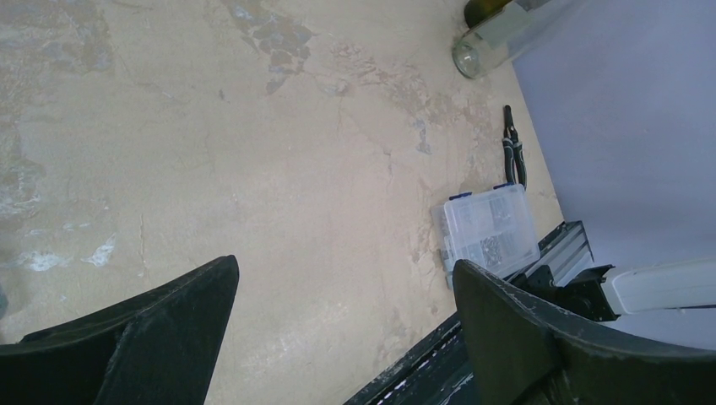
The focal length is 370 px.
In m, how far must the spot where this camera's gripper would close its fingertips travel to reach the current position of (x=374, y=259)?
0.329

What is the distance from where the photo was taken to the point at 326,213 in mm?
442

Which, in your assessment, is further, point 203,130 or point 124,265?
point 203,130

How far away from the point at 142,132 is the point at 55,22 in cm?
11.1

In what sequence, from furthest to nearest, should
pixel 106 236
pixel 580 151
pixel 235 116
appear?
1. pixel 580 151
2. pixel 235 116
3. pixel 106 236

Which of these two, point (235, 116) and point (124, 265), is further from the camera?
point (235, 116)

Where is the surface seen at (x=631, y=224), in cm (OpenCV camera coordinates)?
(55.1, 4.1, 73.7)

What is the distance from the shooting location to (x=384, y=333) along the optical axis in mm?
462

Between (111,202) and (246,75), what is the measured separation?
0.194 meters

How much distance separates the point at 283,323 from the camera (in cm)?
38.8

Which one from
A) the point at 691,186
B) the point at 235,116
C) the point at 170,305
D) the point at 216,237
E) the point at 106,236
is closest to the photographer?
the point at 170,305

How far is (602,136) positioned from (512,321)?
0.800 metres

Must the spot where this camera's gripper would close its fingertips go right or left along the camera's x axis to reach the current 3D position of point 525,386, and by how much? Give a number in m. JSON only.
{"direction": "right", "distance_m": 0.044}

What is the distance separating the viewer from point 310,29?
0.472 m

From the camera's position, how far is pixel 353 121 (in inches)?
19.24

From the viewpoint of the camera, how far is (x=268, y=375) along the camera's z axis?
370mm

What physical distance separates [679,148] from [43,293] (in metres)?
0.910

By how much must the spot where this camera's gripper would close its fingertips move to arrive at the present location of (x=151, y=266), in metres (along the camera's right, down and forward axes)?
(-0.183, 0.031, 0.177)

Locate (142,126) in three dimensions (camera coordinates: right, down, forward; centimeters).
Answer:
(-20.7, -7.2, 33.9)

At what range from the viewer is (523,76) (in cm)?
81.4

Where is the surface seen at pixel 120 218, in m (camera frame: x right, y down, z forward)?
(-0.213, 0.012, 0.317)

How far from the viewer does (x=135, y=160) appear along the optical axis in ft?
1.087

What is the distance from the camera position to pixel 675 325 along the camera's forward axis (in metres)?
0.725

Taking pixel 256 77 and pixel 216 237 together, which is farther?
pixel 256 77

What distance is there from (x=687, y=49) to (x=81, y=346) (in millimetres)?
850

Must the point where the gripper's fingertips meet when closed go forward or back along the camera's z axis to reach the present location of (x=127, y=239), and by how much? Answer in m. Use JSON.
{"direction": "forward", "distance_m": 0.169}

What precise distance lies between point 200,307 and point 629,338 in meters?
0.112
